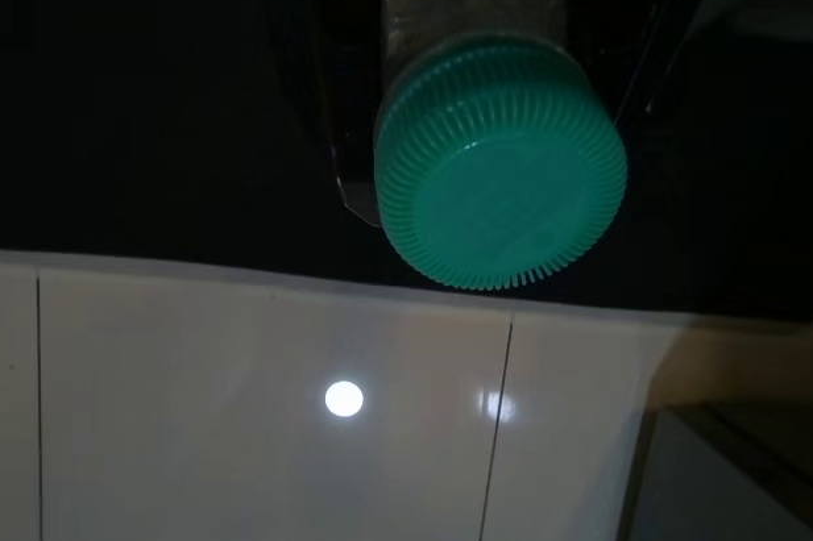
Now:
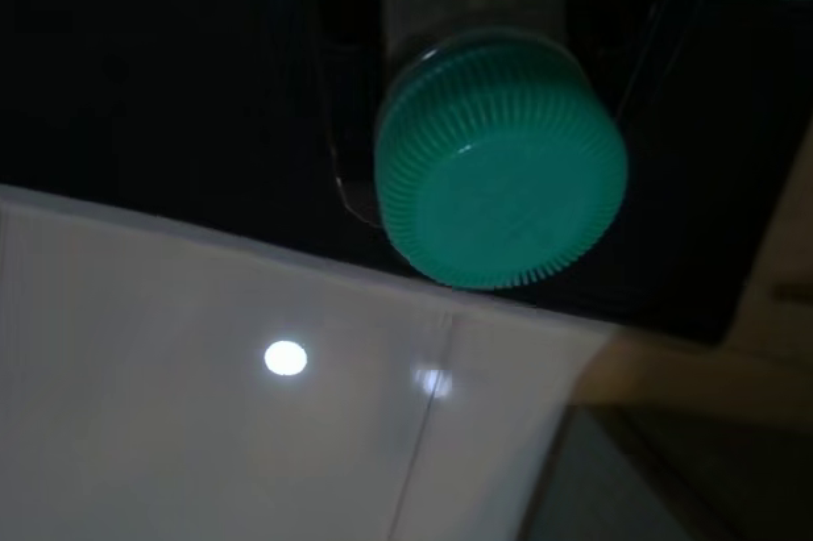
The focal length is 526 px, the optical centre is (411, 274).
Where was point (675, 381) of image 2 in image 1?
[766, 368]
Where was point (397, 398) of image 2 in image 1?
[460, 422]
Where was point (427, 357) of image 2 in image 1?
[487, 375]
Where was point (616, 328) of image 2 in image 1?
[688, 318]
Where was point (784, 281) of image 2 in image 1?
out of view
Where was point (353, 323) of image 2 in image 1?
[403, 348]
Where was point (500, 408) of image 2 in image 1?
[573, 420]
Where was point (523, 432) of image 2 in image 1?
[602, 443]
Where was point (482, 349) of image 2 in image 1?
[545, 359]
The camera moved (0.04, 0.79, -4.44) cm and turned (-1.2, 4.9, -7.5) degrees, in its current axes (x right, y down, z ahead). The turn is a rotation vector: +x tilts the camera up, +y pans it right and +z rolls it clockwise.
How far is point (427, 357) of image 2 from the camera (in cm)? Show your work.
Same point in image 1: (487, 375)
Lens distortion: small
With the camera's turn undone = (487, 375) rotated by (1.2, -4.9, 7.5) degrees = (429, 369)
Shift in y = 369 - 357 = 12 px
Pixels from centre = 369 - 274 = 95 px
Depth = (focal length · move down - pixels from centre · move ahead) / shift = (526 · 0.79 - 95 · (-4.44)) / 12 = (415.54 - (-421.8)) / 12 = 837.34 / 12 = 69.8 cm
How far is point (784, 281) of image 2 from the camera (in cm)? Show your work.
Same point in image 1: out of view, so can't triangulate
Estimated depth ≈ 78.4 cm
